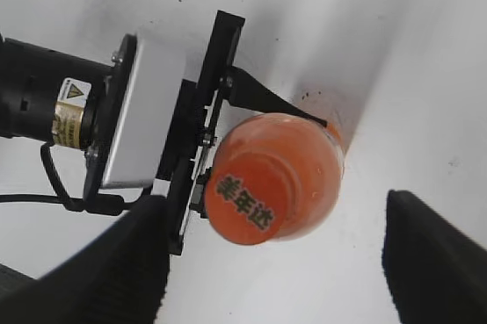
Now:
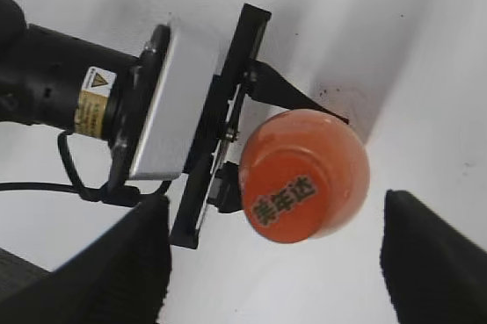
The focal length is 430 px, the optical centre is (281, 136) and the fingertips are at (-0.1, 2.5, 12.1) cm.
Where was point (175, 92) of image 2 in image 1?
[143, 101]
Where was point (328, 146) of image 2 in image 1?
[292, 151]
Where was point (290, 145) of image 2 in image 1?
[253, 150]
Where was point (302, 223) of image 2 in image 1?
[263, 225]
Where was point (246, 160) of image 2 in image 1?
[217, 165]
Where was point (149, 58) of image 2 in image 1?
[118, 68]
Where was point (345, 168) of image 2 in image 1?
[309, 171]
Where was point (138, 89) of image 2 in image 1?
[109, 98]
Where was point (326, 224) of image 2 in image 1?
[291, 225]
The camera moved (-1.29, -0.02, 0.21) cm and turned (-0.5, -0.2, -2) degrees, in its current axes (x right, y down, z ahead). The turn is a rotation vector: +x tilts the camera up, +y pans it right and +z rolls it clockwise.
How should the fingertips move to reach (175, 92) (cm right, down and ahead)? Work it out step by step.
Same point in image 1: (143, 101)
Lens distortion: small
With the camera's turn undone = (143, 101) rotated by (0.5, 0.2, 2) degrees = (146, 92)
Shift in x = 146 - 175 = -29 px
Pixels from centre = 146 - 281 = -135 px
Depth = (focal length · move right - pixels from centre · move ahead) / shift = (430 · (-1.29) - (-135) · 0.21) / (-29) = (-554.7 - (-28.35)) / (-29) = -526.35 / (-29) = 18.2 cm
Right of the camera = (x - centre x) · depth / focal length = (175 - 281) · 18.2 / 430 = -4.5 cm
Down from the camera = (y - centre y) · depth / focal length = (92 - 136) · 18.2 / 430 = -1.9 cm
From the fingertips = (right, down, depth) - fingertips = (-4.5, -1.9, 18.2) - (-0.1, 2.5, 12.1) = (-4.4, -4.4, 6.1) cm
If I closed now, would that point be between the fingertips? no
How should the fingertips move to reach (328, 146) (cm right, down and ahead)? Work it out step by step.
Same point in image 1: (292, 151)
Lens distortion: small
With the camera's turn undone = (292, 151) rotated by (0.5, 0.2, 2) degrees = (293, 148)
Shift in x = 293 - 328 = -35 px
Pixels from centre = 293 - 281 = 12 px
Depth = (focal length · move right - pixels from centre · move ahead) / shift = (430 · (-1.29) - 12 · 0.21) / (-35) = (-554.7 - 2.52) / (-35) = -557.22 / (-35) = 15.9 cm
Right of the camera = (x - centre x) · depth / focal length = (328 - 281) · 15.9 / 430 = 1.7 cm
Down from the camera = (y - centre y) · depth / focal length = (146 - 136) · 15.9 / 430 = 0.4 cm
From the fingertips = (right, down, depth) - fingertips = (1.7, 0.4, 15.9) - (-0.1, 2.5, 12.1) = (1.8, -2.1, 3.8) cm
If I closed now, would that point be between the fingertips? no
